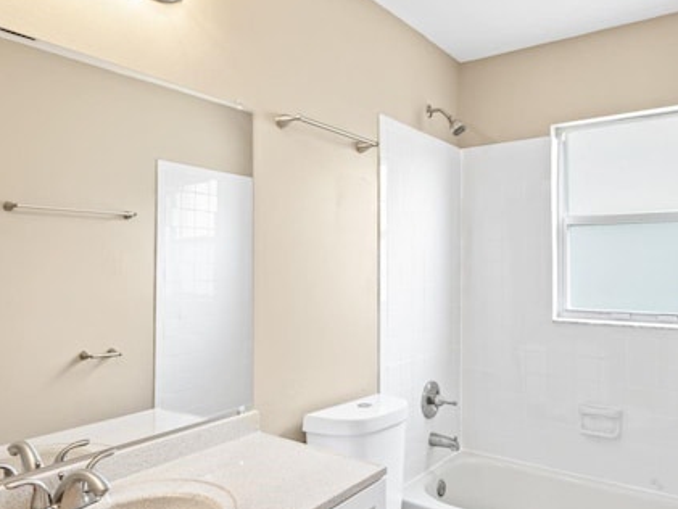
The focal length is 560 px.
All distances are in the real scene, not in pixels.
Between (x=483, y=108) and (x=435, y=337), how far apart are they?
129 centimetres

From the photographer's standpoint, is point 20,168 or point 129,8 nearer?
point 20,168

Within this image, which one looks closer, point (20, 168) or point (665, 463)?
point (20, 168)

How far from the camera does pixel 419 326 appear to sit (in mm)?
2753

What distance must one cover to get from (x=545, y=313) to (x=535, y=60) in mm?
1314

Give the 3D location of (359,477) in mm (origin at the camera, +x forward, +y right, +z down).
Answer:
(1376, 53, 562)

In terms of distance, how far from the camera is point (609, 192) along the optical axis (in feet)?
9.23

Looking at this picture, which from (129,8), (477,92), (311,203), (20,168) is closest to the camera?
(20,168)

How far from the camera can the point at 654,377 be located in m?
2.59

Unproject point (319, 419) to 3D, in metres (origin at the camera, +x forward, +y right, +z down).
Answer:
(1.95, -0.07, 0.59)

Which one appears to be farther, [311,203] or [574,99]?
[574,99]

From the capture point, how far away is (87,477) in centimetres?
115

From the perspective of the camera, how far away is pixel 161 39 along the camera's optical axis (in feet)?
5.12

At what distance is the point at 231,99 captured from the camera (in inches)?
69.9

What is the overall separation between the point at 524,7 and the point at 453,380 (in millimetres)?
1868

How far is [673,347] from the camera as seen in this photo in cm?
255

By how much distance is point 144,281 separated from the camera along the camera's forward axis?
1.49 meters

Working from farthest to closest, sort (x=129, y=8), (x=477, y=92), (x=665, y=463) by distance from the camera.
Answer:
(x=477, y=92) > (x=665, y=463) > (x=129, y=8)

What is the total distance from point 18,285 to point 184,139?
0.62m

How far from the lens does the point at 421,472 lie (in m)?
2.69

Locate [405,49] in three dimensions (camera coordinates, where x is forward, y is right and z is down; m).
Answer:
(2.70, 0.31, -0.96)

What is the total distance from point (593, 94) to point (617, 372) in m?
1.36

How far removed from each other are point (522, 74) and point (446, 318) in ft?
4.40
